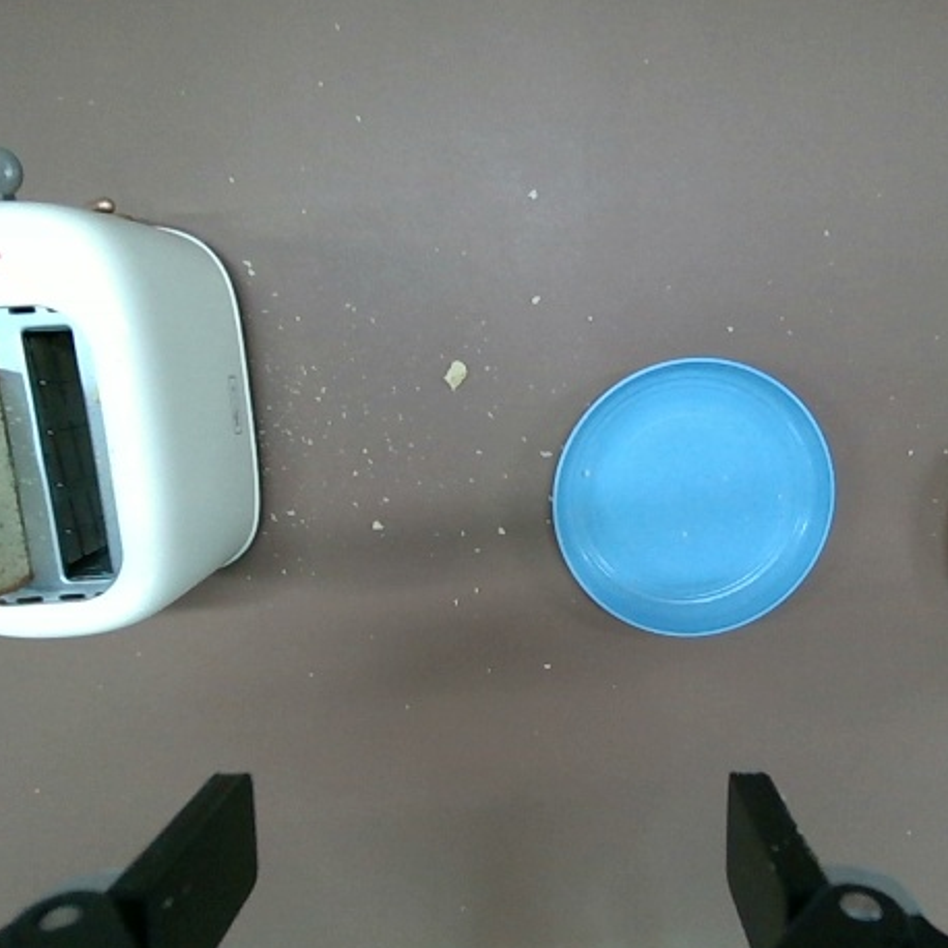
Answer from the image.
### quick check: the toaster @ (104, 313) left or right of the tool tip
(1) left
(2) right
1

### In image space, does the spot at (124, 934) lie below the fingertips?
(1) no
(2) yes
2

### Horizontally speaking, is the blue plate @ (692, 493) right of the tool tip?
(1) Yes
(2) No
1

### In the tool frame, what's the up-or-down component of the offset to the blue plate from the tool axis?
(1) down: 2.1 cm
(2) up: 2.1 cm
2

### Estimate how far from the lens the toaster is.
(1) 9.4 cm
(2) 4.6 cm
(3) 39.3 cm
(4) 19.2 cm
3

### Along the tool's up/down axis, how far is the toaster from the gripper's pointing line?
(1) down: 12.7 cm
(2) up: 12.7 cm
2

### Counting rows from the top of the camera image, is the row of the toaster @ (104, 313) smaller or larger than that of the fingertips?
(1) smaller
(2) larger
1

